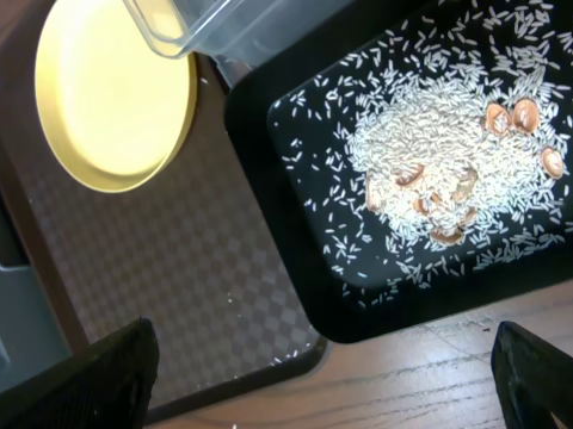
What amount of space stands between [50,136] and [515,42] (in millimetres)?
398

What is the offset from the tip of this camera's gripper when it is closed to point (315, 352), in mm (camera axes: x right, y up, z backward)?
(15, -72, -203)

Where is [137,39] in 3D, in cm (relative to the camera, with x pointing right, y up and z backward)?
(-12.5, 14.9, -33.9)

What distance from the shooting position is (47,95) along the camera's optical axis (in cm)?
38.7

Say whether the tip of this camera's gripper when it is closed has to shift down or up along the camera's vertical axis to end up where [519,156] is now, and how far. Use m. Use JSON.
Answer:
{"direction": "up", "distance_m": 0.069}

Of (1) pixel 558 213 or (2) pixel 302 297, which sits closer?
(1) pixel 558 213

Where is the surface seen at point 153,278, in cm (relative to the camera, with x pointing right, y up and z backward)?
(-12.2, -5.9, -37.1)

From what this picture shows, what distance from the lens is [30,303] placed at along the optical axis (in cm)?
43.7

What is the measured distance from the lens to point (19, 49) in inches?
16.25

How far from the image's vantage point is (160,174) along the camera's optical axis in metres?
0.351

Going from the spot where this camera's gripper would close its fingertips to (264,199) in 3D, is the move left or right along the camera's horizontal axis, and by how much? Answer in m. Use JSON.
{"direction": "left", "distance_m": 0.023}

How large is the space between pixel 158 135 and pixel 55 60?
0.137 meters

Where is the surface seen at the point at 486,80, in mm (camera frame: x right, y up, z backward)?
(120, 80, -221)

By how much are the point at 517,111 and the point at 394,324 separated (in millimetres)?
151

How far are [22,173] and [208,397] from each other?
0.315 m

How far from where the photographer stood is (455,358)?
252mm

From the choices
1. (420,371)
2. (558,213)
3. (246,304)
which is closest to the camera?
(558,213)

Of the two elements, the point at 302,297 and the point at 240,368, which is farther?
the point at 240,368

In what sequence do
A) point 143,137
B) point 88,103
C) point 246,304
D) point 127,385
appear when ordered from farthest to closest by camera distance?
point 88,103 → point 143,137 → point 246,304 → point 127,385

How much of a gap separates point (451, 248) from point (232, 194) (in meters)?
0.172

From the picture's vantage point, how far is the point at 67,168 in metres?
0.380

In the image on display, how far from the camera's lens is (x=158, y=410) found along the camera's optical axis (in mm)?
391

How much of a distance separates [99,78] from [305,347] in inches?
11.89

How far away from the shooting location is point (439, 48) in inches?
9.10

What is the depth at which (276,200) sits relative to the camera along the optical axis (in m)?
0.284

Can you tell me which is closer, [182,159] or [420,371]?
[420,371]

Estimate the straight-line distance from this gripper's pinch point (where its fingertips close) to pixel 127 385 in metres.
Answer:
0.046
